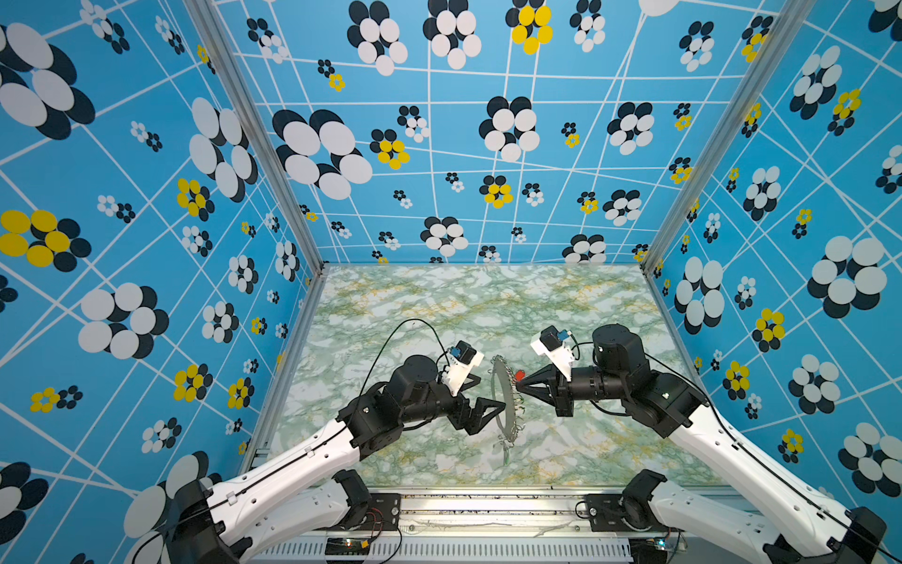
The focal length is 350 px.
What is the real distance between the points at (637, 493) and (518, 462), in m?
0.259
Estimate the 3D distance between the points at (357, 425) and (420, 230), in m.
0.765
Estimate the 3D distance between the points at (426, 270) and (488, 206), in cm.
31.3
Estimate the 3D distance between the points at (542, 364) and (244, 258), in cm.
83.5
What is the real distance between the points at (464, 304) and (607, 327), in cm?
59.9
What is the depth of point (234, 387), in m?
0.838
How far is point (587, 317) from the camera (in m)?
1.083
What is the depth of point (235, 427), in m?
0.841
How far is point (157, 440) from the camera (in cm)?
63.0
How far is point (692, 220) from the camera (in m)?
1.034
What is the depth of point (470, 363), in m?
0.616
